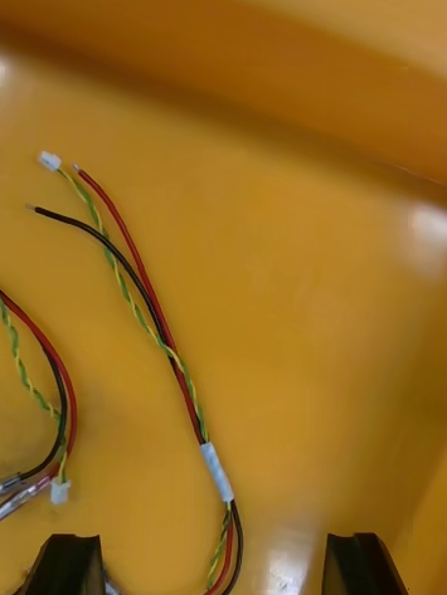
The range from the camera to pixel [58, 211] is 15.3 cm.
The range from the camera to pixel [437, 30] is 9.0 cm.
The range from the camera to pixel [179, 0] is 9.5 cm.
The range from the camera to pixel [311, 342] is 16.6 cm.
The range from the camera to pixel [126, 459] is 17.0 cm.
